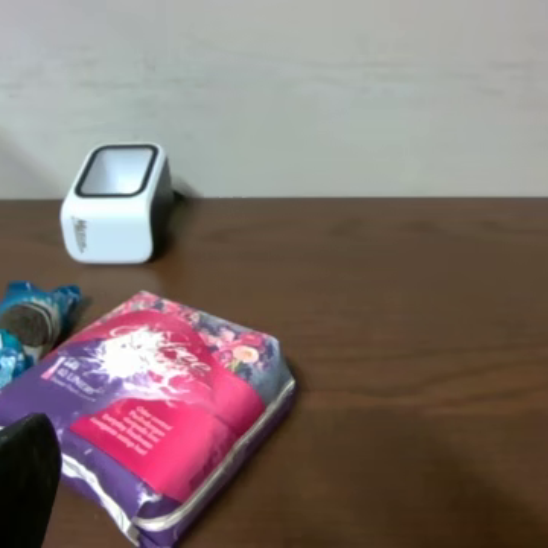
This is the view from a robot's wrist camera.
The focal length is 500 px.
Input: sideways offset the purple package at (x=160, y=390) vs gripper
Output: 7.1 cm to the left, approximately.
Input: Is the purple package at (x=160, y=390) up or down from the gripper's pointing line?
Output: It's down.
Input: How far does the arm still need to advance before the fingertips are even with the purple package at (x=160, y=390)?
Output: Roughly 13.4 cm ahead of the tips.
